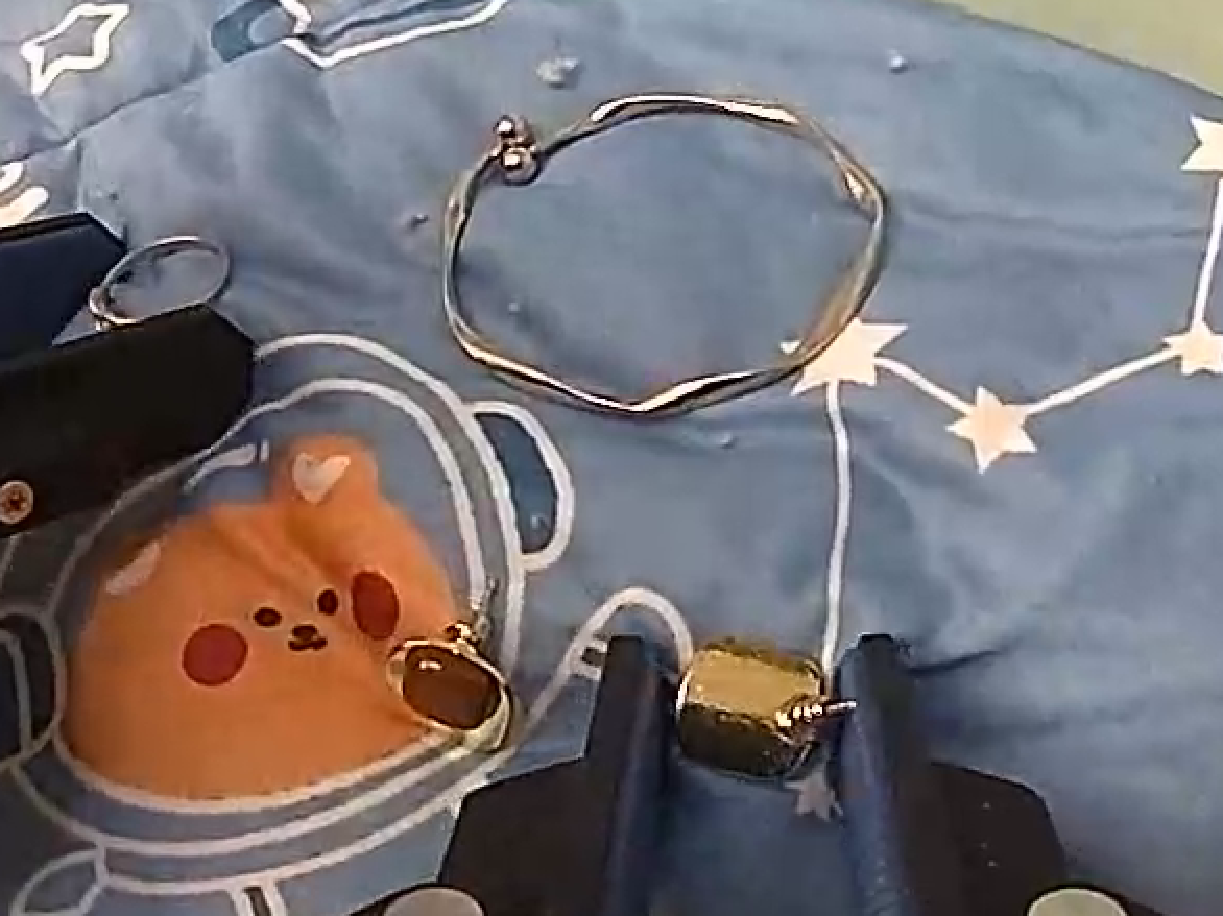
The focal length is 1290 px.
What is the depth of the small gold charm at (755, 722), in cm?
12.0
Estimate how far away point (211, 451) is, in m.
0.140
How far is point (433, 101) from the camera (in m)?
0.174
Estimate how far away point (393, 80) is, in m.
0.179
